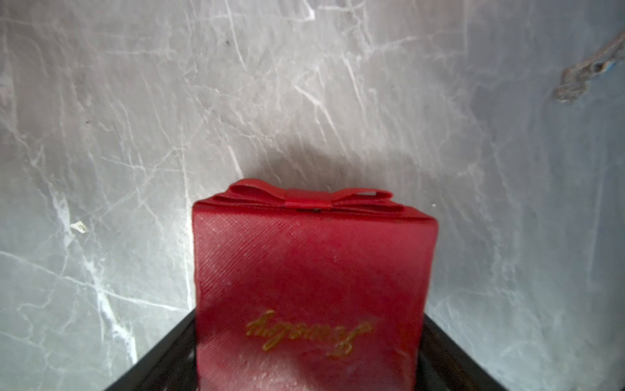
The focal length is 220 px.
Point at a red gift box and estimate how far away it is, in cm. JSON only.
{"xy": [313, 265], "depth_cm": 7.3}
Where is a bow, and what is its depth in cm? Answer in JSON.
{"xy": [274, 196], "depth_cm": 7.6}
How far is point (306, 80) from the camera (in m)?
0.101
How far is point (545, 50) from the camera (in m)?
0.096
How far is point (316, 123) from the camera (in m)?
0.104
